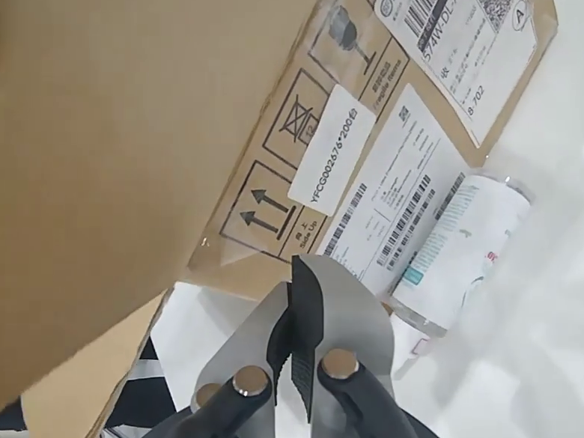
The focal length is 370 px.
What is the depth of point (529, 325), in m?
0.20
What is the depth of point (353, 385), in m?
0.08
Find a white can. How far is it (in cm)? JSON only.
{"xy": [487, 207], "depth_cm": 20.5}
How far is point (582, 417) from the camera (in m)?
0.17
